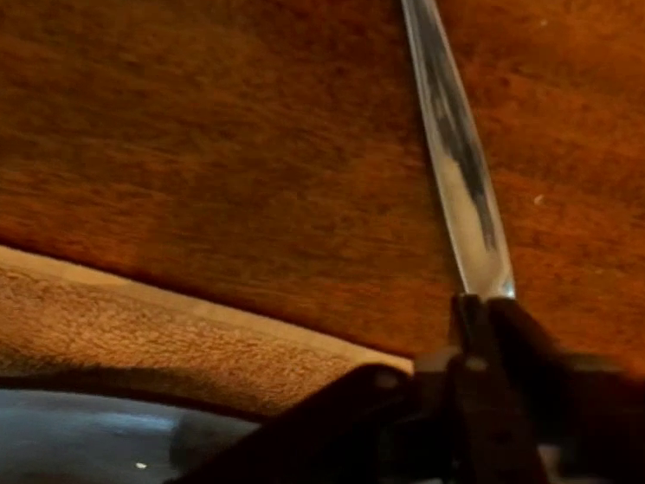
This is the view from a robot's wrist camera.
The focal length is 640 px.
pixel (54, 96) range from camera (meters) = 0.177
closer to viewer pixel (31, 430) vs pixel (467, 84) = pixel (467, 84)
estimated depth of the dark curved tray seen at (46, 471) (meters) = 0.244
the spoon seen at (450, 125) observed depth (meters) = 0.179
pixel (76, 61) depth (from camera) (meters) = 0.171
pixel (299, 111) camera distance (meters) = 0.180
pixel (578, 163) depth value (meters) = 0.191
